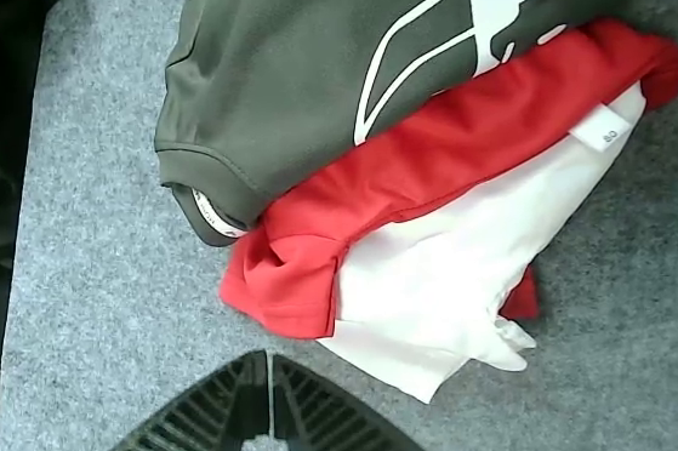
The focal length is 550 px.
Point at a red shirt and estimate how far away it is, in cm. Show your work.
Pixel: (398, 187)
Edges: (240, 311), (642, 33)
Apparent span = √((642 − 240)² + (311 − 33)²) = 489 px
Actual span ≈ 22.2 cm
Depth = focal length × actual span / apparent span = 550 × 22.2 / 489 = 25.0 cm
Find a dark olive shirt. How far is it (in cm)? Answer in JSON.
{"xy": [302, 79], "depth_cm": 22.9}
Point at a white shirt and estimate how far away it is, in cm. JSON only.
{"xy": [460, 298], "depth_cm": 23.4}
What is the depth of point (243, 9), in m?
0.23
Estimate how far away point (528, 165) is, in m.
0.22
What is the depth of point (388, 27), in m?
0.22
